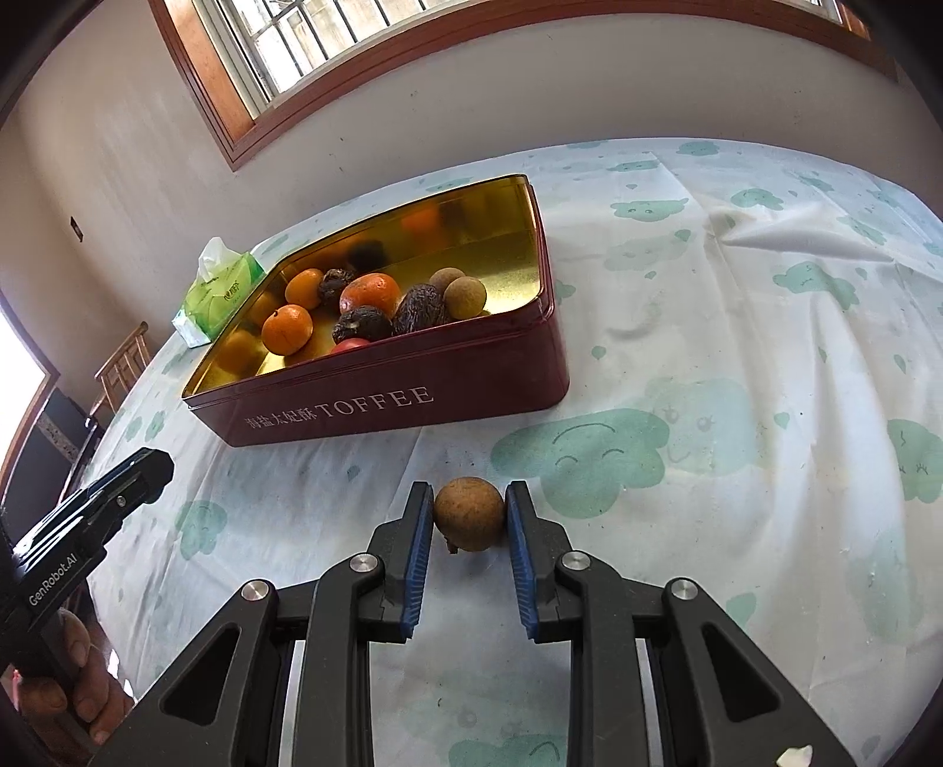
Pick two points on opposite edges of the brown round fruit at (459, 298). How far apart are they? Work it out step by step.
Real size ≈ 2.4 cm
Endpoints: (444, 303), (486, 292)
Size in the image = √((486 - 444)² + (303 - 292)²) = 43 px
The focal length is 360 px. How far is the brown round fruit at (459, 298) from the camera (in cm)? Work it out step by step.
Distance from the camera = focal length · real size / size in the image = 360 · 2.4 / 43 = 20.1 cm
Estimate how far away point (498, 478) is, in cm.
13.8
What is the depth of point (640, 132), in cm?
43.0
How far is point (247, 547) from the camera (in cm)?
15.6
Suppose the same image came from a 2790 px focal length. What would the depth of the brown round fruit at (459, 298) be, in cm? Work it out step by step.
Distance from the camera = focal length · real size / size in the image = 2790 · 2.4 / 43 = 155.7 cm
